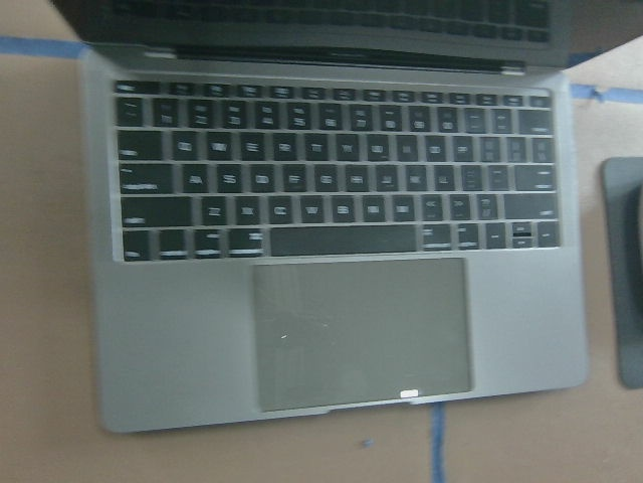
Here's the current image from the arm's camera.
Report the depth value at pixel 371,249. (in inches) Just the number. 11.4
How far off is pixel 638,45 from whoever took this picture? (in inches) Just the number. 13.2
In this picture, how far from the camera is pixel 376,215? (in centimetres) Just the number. 29.0
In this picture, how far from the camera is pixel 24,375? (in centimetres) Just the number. 25.7
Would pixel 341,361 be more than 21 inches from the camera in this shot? no
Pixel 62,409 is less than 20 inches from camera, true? yes
